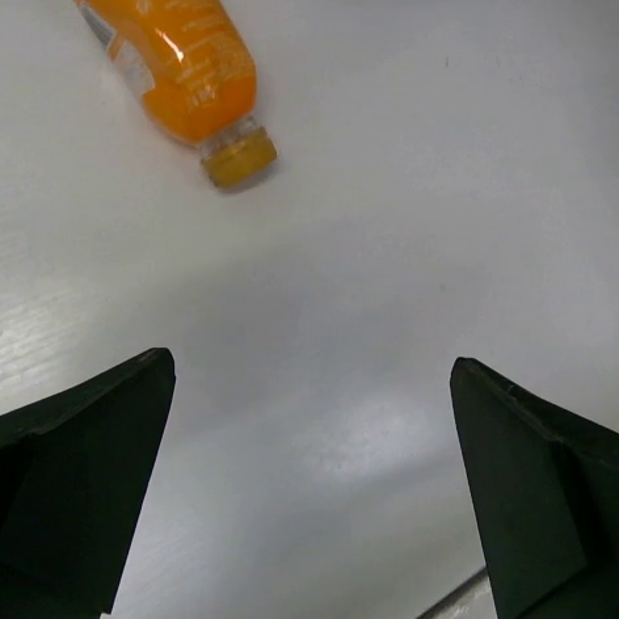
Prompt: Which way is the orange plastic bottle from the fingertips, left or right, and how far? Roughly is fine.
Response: 3 inches left

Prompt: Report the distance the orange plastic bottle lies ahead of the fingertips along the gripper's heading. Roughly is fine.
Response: 6 inches

